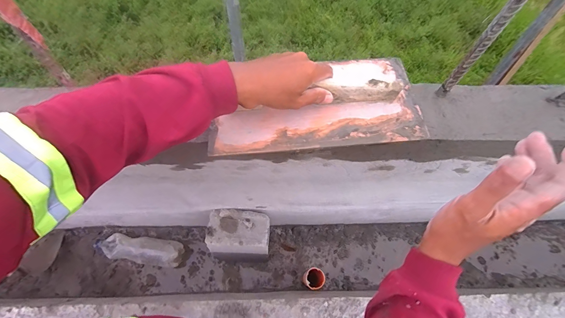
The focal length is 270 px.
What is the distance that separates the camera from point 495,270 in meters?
0.982

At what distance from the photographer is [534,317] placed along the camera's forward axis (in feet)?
2.241

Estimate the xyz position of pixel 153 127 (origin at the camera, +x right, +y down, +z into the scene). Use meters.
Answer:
(-0.143, -0.034, 0.293)

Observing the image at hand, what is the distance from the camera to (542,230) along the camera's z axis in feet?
3.337

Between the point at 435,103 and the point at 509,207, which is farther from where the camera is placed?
the point at 435,103

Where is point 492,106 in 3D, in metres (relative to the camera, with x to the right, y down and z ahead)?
(0.350, -0.088, 0.444)

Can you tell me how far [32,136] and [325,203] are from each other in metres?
0.642

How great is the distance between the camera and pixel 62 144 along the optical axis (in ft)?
0.848

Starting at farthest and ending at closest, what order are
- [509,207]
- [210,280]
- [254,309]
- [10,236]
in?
1. [210,280]
2. [254,309]
3. [509,207]
4. [10,236]

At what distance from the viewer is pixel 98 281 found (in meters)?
0.934

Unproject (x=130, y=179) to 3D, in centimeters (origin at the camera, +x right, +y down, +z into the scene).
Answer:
(-30.1, 4.0, 52.6)

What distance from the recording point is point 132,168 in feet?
1.590

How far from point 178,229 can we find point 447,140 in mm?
932

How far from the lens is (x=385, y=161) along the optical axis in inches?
19.51

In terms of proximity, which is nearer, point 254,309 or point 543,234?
point 254,309

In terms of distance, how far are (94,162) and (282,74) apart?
0.235 meters

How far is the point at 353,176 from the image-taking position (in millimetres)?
565

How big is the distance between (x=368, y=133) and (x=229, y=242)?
1.746 feet

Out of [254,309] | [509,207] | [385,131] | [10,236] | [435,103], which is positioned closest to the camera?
[10,236]

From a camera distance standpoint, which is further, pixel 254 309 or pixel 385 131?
pixel 254 309

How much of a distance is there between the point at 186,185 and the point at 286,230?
0.534 meters

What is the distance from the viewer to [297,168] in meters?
0.512

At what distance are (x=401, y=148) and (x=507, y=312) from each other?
0.609m
